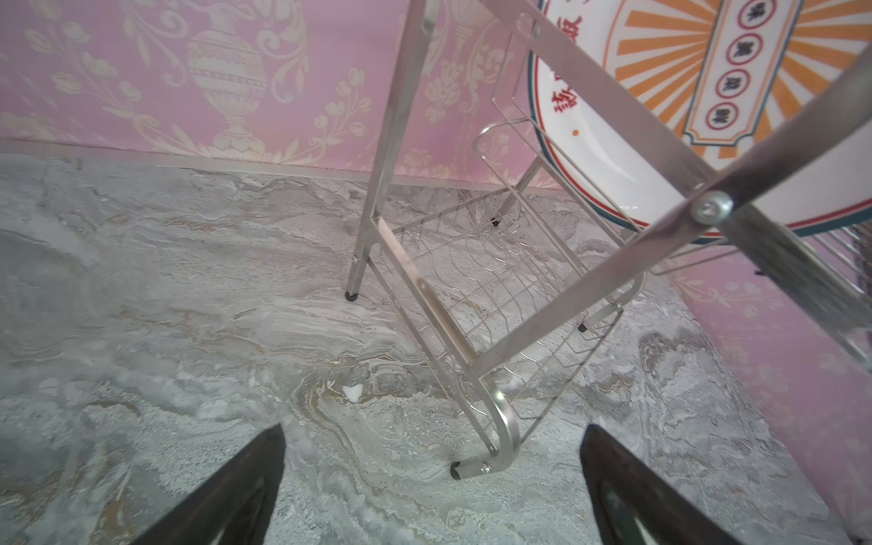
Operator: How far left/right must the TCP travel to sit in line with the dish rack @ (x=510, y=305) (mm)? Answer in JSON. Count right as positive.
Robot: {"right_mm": 124}
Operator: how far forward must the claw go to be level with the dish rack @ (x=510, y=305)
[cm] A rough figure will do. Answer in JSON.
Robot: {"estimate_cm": 35}
